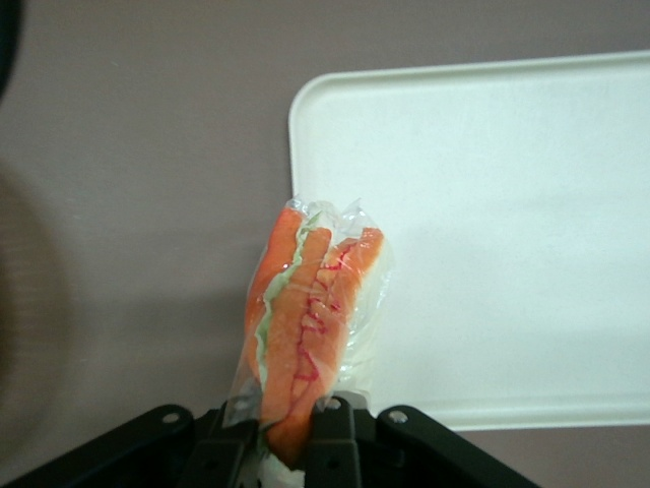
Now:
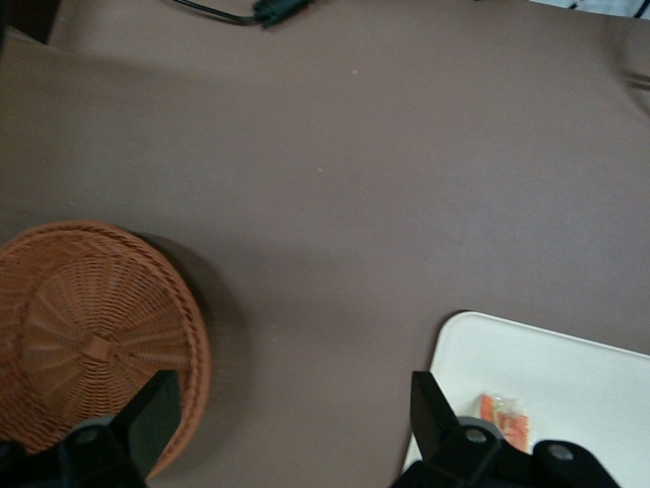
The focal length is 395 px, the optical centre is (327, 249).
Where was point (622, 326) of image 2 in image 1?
[529, 41]
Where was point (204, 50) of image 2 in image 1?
out of view
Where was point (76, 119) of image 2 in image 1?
out of view
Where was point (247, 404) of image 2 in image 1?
[67, 325]
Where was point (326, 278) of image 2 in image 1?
[116, 110]
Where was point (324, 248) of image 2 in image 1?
[100, 69]
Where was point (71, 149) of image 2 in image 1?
out of view
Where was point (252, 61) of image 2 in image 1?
out of view
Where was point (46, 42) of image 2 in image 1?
out of view
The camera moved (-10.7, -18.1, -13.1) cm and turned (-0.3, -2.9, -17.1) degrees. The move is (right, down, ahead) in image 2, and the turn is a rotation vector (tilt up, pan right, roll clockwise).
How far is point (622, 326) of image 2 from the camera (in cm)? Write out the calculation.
Same point in image 1: (529, 41)
Lens distortion: small
Corrected for the turn = (529, 41) rotated by (0.3, 2.9, 17.1) degrees = (610, 106)
Parallax in y = 106 − 326 = -220 px
Pixels from centre = 106 − 249 = -143 px
Depth = (focal length × move down − pixels from centre × move ahead) ÷ parallax = (395 × (-18.1) − (-143) × (-13.1)) ÷ (-220) = (-7149.5 − 1873.3) ÷ (-220) = -9022.8 ÷ (-220) = 41.0 cm
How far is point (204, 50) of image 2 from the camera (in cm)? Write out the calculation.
Same point in image 1: out of view, so can't triangulate
Depth by eye ≈ 44.4 cm
